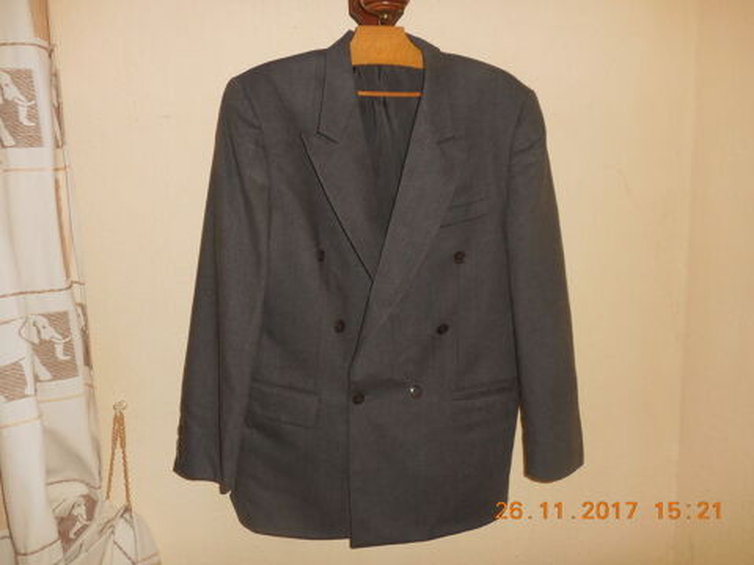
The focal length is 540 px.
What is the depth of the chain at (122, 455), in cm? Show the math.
Edge pixels: (119, 401), (125, 507)
True size ≈ 19.0 cm
Apparent size = √((125 - 119)² + (507 - 401)²) = 106 px
Depth = focal length · true size / apparent size = 540 · 19.0 / 106 = 96.8 cm
